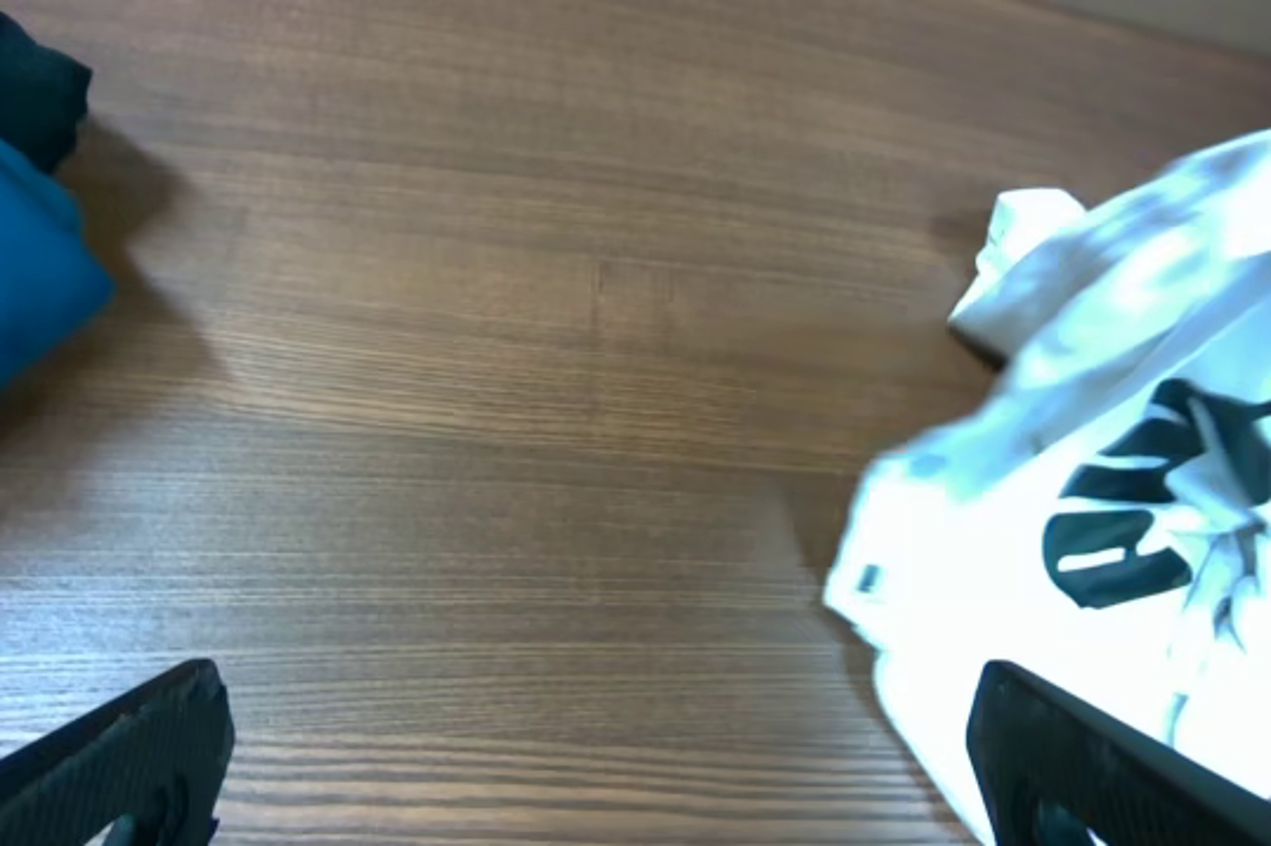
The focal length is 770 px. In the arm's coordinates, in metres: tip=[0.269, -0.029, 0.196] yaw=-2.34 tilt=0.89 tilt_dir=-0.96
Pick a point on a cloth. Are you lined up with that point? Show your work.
Cloth: at (3, 81)
Going straight down, the gripper lands at: (475, 741)
Offset right in the picture ≈ -0.188 m
Offset up in the picture ≈ 0.212 m
Picture right, in the arm's axes = (cos(yaw), sin(yaw)) = (cos(-2.34), sin(-2.34)) = (-0.696, -0.718)
Picture up, in the arm's axes = (-sin(yaw), cos(yaw)) = (0.718, -0.696)
Move = offset right × picture right + offset up × picture up = -0.188 × (-0.696, -0.718) + 0.212 × (0.718, -0.696) = (0.283, -0.013) m
Target = tip + move = (0.269, -0.029) + (0.283, -0.013) = (0.552, -0.042) m
Length of the move = √(0.283² + (-0.013)²) = 0.283 m
Lined up (within 0.02 m)? 0.283 ≥ 0.02, so no
